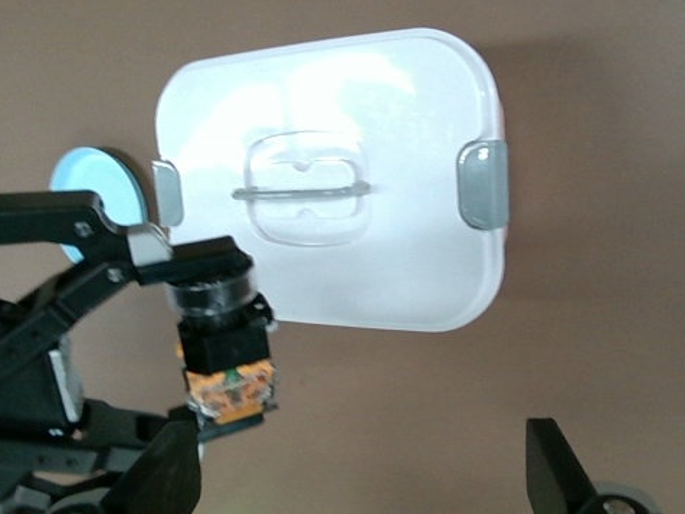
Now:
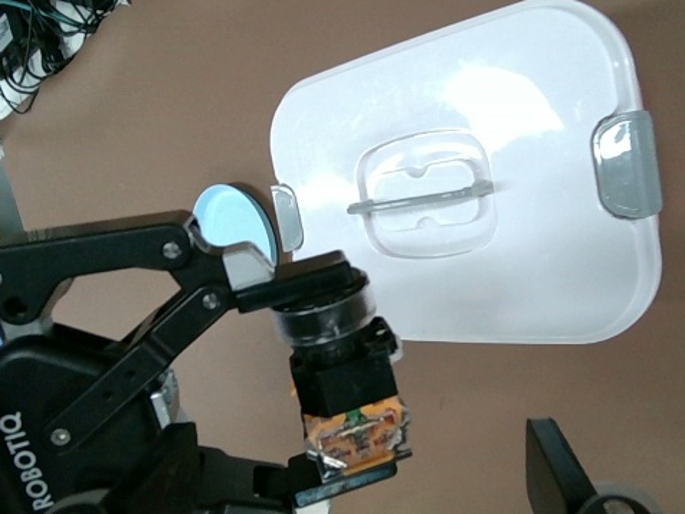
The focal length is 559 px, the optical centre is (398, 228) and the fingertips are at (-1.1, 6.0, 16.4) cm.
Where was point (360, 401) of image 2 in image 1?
[238, 363]
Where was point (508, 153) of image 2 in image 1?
[386, 160]
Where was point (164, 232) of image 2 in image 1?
[77, 213]
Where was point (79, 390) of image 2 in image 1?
out of view
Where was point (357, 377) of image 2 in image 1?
[237, 344]
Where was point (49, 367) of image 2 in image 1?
out of view
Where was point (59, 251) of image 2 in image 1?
out of view
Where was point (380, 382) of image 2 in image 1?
[256, 348]
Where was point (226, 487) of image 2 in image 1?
[111, 433]
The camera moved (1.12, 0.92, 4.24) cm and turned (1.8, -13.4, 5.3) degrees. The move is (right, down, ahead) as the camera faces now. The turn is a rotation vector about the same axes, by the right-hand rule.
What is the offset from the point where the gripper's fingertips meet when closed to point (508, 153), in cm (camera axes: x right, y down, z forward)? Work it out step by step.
Same point in image 1: (386, 160)
Lens distortion: small
With the camera's turn undone = (386, 160) rotated by (-1.8, 13.4, -5.3) degrees = (513, 172)
Disparity in y = 172 - 153 = 19 px
Pixels from centre = 172 - 228 = -56 px
Depth = (focal length * move down - pixels from centre * move ahead) / disparity = (559 * 0.92 - (-56) * 4.24) / 19 = (514.28 - (-237.44)) / 19 = 751.72 / 19 = 39.6 cm
Right of the camera = (x - centre x) * depth / focal length = (508 - 398) * 39.6 / 559 = 7.8 cm
Down from the camera = (y - centre y) * depth / focal length = (153 - 228) * 39.6 / 559 = -5.3 cm
From the fingertips = (right, down, depth) - fingertips = (7.8, -5.3, 39.6) - (-1.1, 6.0, 16.4) = (8.9, -11.3, 23.2) cm
Between the fingers? no
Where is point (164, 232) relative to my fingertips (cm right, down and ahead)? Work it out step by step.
Same point in image 1: (77, 213)
Lens distortion: small
With the camera's turn undone = (77, 213) rotated by (-1.8, 13.4, -5.3) degrees = (233, 252)
Disparity in x = 233 - 164 = 69 px
Pixels from centre = 233 - 398 = -165 px
Depth = (focal length * move right - pixels from centre * move ahead) / disparity = (559 * 1.12 - (-165) * 4.24) / 69 = (626.08 - (-699.6)) / 69 = 1325.68 / 69 = 19.2 cm
Right of the camera = (x - centre x) * depth / focal length = (164 - 398) * 19.2 / 559 = -8.0 cm
Down from the camera = (y - centre y) * depth / focal length = (232 - 228) * 19.2 / 559 = 0.1 cm
From the fingertips = (right, down, depth) - fingertips = (-8.0, 0.1, 19.2) - (-1.1, 6.0, 16.4) = (-6.9, -5.9, 2.8) cm
Between the fingers? no
